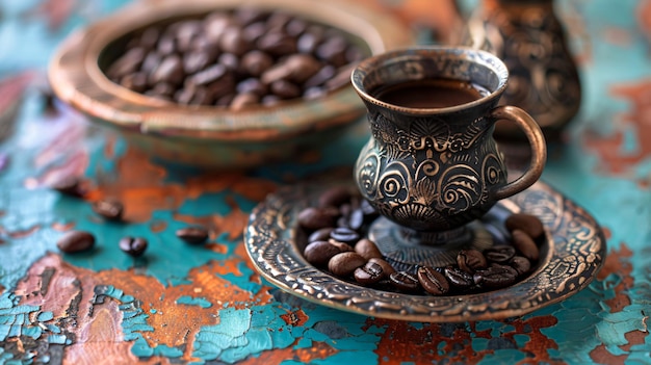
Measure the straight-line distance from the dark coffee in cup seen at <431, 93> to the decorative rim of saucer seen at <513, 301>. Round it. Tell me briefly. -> Just about 0.08 m.
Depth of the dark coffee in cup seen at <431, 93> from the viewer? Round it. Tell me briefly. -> 0.35 m from the camera.
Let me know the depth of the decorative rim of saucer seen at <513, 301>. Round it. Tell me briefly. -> Close to 0.31 m.
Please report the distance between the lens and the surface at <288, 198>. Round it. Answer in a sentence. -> Its depth is about 0.38 m.
